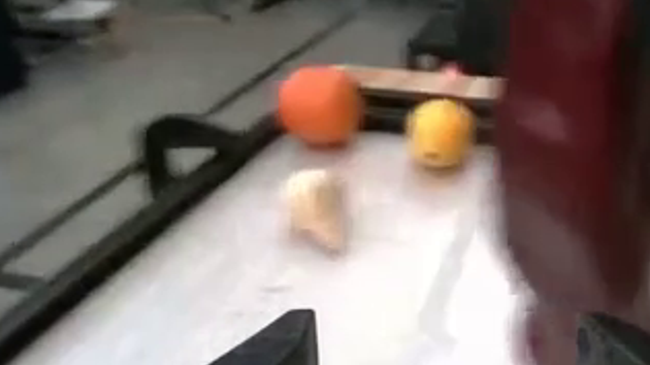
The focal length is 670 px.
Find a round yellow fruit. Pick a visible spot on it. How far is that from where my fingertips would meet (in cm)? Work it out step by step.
Where the fingertips would meet: at (446, 343), depth ~ 11.0 cm
Round yellow fruit: at (440, 124), depth ~ 55.7 cm
Forward = object depth - fingertip depth = 55.7 - 11.0 = 44.7 cm
Right of the fingertips ~ 3.6 cm
Down from the fingertips ~ -10.4 cm
Straight-line distance = sqrt(forward**2 + right**2 + down**2) = sqrt(44.7**2 + 3.6**2 + (-10.4)**2) = 46.0 cm
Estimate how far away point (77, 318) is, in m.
0.415
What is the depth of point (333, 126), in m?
0.597
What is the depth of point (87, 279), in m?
0.435
